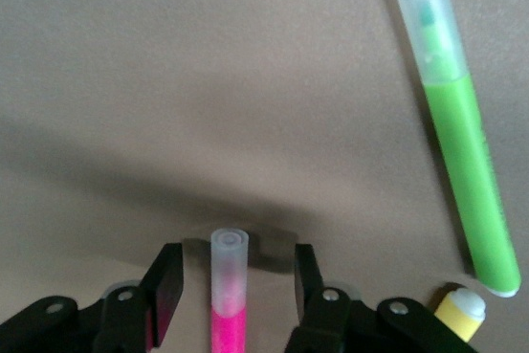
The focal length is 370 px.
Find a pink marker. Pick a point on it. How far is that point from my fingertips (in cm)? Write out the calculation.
Where the fingertips would meet: at (237, 279), depth ≈ 16.4 cm
Pink marker: at (230, 242), depth ≈ 15.2 cm
Forward = object depth − fingertip depth = 15.2 − 16.4 = -1.2 cm
Right of the fingertips ≈ -0.2 cm
Down from the fingertips ≈ -2.0 cm
Distance = √(forward² + right² + down²) = √((-1.2)² + (-0.2)² + (-2.0)²) = 2.3 cm
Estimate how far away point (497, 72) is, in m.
0.132
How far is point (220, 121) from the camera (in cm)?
14.3
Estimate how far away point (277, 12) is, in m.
0.129
